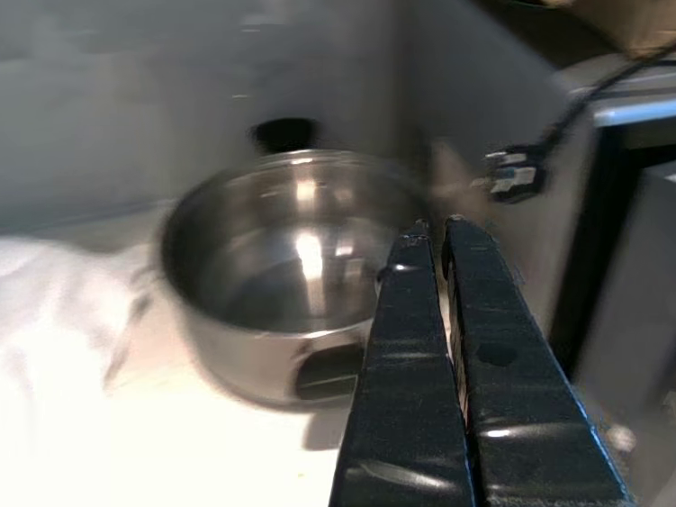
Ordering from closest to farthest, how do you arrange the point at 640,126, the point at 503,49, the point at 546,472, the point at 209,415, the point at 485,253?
the point at 546,472
the point at 485,253
the point at 640,126
the point at 503,49
the point at 209,415

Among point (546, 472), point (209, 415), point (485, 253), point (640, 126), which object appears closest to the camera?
point (546, 472)

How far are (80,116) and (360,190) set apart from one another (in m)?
0.278

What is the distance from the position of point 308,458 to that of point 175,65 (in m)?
0.384

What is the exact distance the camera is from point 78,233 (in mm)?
651

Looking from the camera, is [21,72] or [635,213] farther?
[21,72]

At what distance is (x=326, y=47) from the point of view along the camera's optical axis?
0.594 meters

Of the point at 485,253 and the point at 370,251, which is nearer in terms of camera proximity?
the point at 485,253

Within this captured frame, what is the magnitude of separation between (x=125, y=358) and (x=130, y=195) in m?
0.192

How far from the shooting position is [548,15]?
0.380 meters

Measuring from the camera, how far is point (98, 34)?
0.545 meters

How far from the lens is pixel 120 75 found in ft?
1.876

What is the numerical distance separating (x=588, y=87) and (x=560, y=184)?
56mm

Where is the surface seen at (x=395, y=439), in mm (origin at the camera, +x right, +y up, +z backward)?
(8, -25, -78)

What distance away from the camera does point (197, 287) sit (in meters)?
0.543

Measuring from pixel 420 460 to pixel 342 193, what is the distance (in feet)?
1.698

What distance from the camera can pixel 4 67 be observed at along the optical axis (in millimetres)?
547

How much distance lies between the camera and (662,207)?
0.304 meters

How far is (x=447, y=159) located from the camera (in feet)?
1.690

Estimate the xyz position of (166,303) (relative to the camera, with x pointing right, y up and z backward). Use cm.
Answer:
(-17.1, -5.0, -60.0)

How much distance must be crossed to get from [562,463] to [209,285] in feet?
1.680

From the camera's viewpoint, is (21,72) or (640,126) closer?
(640,126)

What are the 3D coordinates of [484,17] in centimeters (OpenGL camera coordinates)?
(10.3, 16.6, -40.3)
